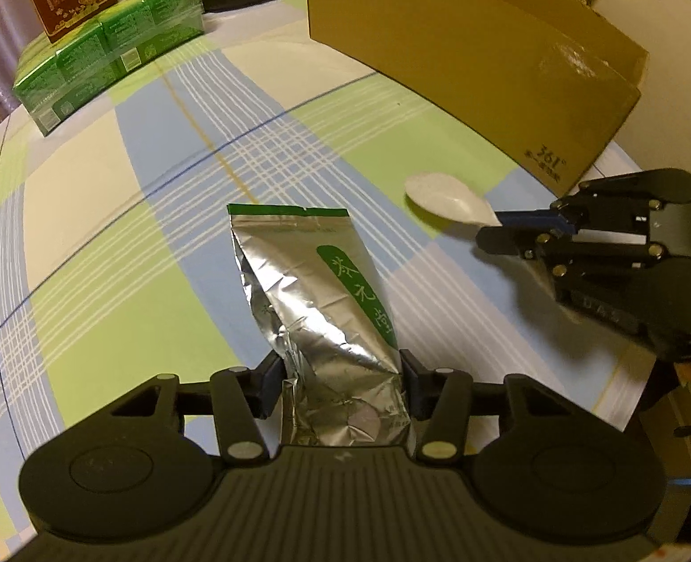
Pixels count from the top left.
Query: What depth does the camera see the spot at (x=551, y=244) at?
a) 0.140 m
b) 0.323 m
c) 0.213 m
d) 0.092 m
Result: a
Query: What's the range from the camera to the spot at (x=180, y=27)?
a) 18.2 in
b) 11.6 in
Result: b
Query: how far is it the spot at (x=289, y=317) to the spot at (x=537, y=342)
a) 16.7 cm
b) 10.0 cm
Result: a
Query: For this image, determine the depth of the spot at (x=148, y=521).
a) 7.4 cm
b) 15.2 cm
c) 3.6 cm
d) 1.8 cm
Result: c
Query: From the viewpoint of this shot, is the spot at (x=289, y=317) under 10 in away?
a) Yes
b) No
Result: a
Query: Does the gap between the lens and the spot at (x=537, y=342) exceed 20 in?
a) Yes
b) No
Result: b
